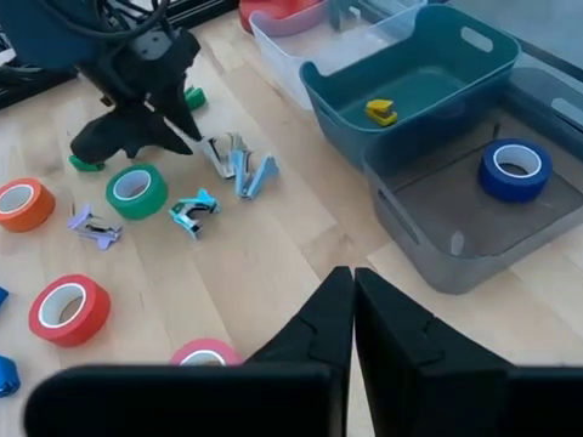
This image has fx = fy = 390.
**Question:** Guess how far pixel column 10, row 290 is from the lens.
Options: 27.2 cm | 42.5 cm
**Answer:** 42.5 cm

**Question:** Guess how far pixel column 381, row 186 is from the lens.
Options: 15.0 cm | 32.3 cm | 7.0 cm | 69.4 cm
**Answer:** 32.3 cm

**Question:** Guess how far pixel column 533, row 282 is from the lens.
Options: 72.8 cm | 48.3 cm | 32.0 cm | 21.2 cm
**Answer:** 32.0 cm

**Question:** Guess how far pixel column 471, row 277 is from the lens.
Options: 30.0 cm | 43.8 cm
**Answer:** 30.0 cm

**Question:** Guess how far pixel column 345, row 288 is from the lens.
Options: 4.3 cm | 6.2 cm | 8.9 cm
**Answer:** 8.9 cm

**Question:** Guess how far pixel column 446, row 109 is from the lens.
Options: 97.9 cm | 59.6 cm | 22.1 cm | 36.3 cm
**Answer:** 36.3 cm

